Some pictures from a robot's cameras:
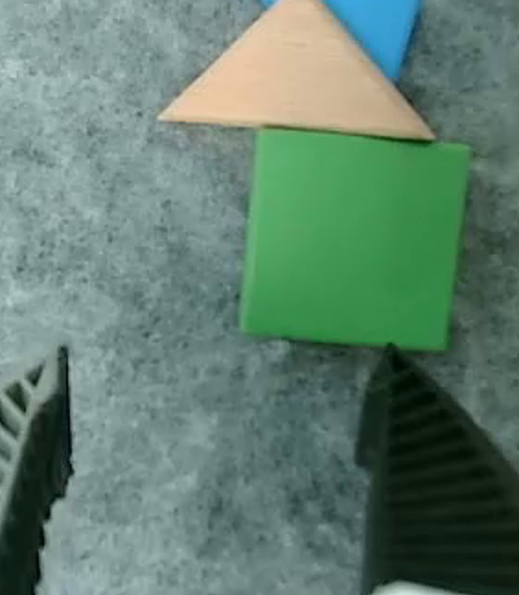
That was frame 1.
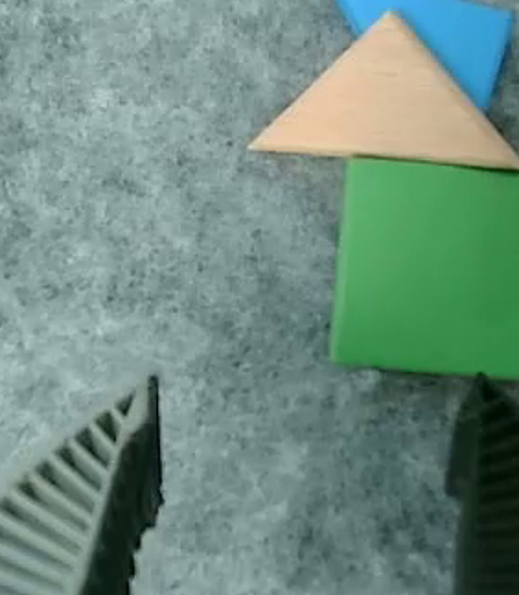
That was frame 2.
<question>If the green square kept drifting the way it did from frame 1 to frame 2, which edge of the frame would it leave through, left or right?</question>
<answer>Right</answer>
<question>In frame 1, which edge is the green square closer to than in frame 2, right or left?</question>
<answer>Left</answer>
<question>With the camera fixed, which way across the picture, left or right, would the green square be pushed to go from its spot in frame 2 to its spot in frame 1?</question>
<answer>Left</answer>
